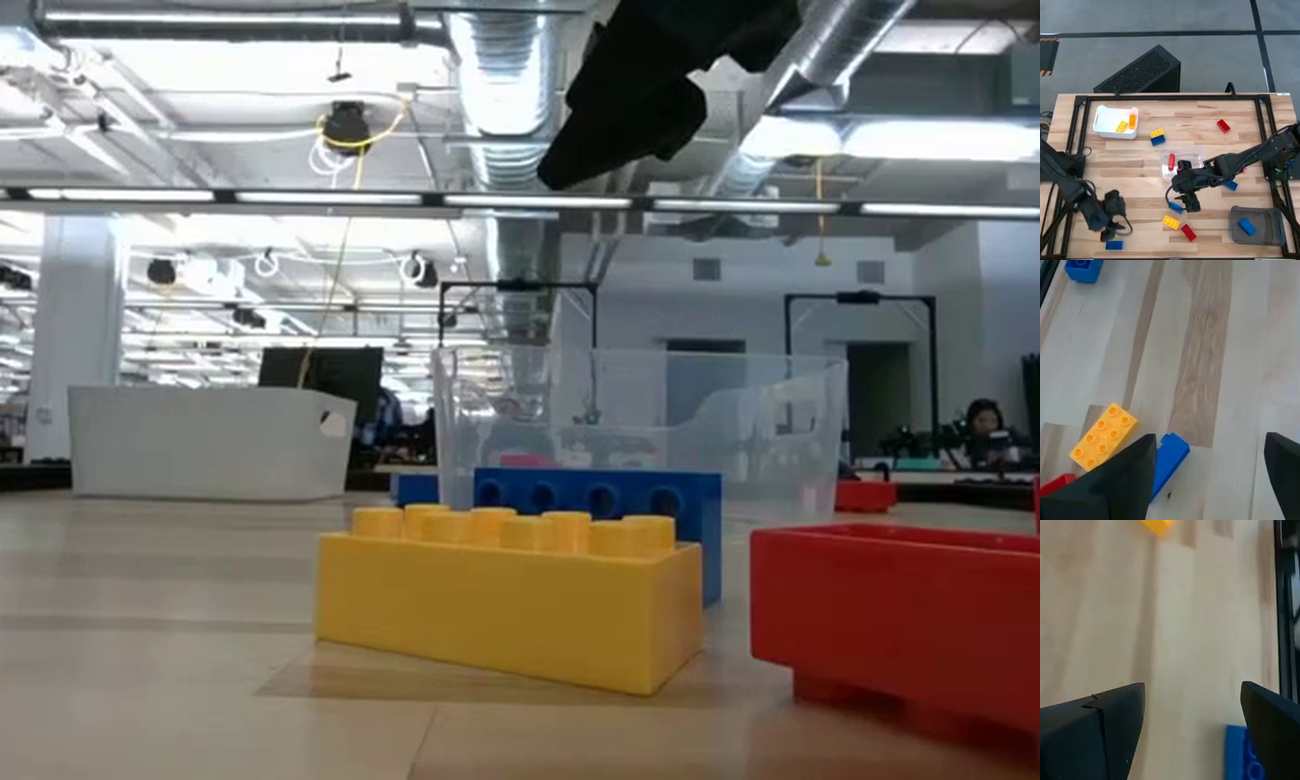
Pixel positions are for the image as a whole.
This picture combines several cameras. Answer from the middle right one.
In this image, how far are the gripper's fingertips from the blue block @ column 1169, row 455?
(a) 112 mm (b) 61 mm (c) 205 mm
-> a
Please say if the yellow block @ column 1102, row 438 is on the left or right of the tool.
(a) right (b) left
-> b
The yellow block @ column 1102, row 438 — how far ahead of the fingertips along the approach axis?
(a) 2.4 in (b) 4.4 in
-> b
